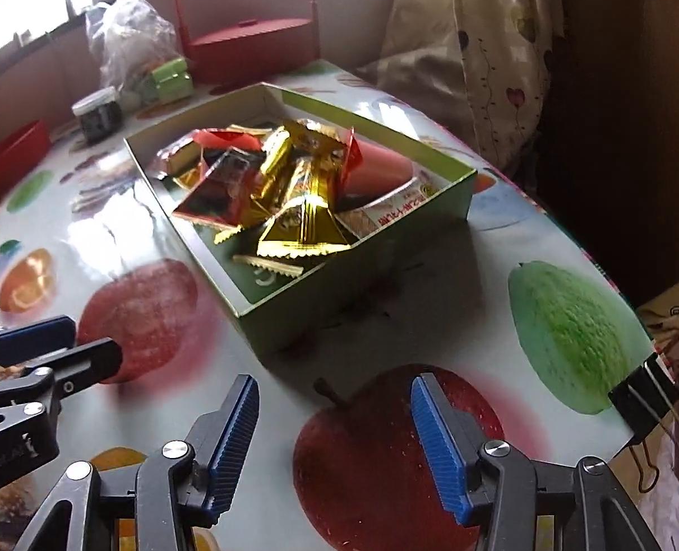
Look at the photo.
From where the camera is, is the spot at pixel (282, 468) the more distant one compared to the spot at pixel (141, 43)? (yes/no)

No

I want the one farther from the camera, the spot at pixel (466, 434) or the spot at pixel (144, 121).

The spot at pixel (144, 121)

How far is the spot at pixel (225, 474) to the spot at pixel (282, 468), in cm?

4.9 cm

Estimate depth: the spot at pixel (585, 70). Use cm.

50.5 cm

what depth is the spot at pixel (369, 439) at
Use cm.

12.0 cm

